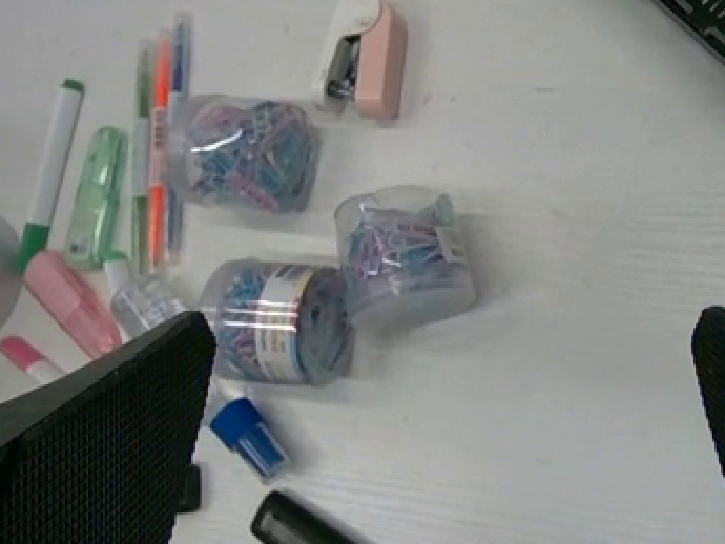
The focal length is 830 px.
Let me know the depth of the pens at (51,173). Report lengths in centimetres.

52.5

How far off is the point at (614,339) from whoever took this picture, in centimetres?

36.3

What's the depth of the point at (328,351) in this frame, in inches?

15.6

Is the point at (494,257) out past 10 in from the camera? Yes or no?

Yes

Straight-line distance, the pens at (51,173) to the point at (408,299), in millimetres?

277

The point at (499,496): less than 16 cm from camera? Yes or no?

No

